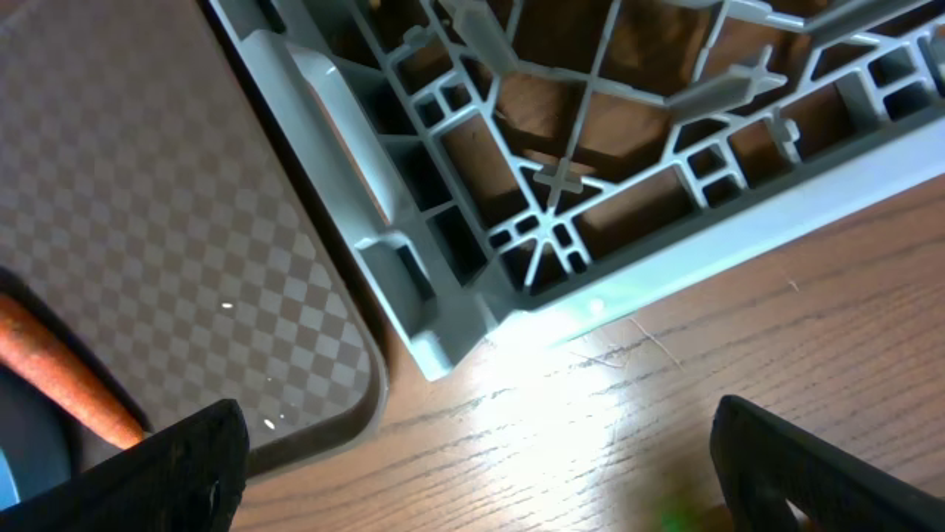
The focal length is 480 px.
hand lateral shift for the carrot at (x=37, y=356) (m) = left 0.252
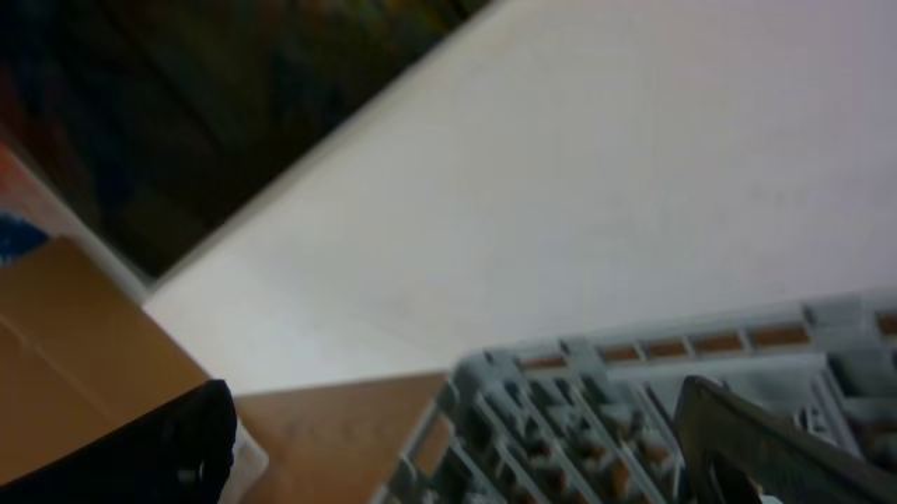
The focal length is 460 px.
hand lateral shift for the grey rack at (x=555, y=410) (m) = right 0.114
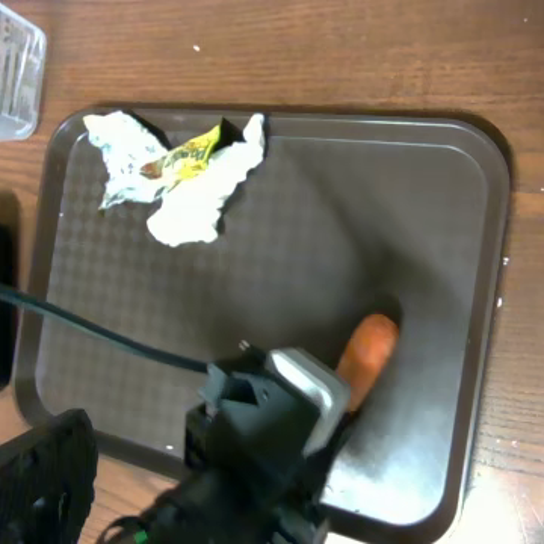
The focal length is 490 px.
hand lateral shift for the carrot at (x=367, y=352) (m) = right 0.030
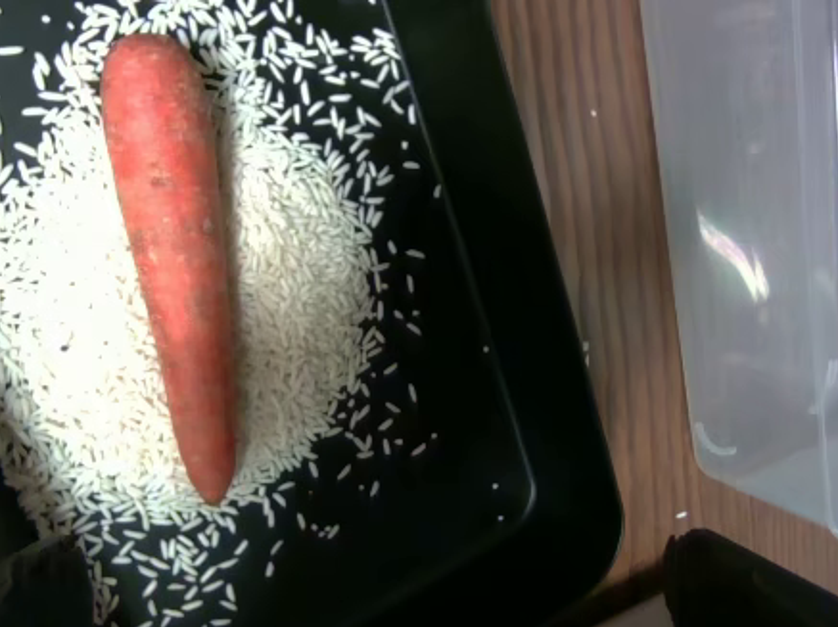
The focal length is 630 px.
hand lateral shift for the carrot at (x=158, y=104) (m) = left 0.054
